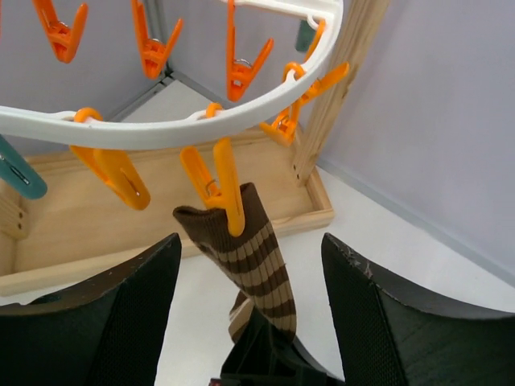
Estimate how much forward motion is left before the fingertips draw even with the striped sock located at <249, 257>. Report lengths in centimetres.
1.9cm
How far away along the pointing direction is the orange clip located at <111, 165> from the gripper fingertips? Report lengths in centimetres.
4.0cm
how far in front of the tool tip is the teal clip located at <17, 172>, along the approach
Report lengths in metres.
0.047m
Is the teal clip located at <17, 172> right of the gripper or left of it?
left
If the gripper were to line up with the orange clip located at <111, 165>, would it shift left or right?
left
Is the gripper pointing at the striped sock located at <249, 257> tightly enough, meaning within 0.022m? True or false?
false
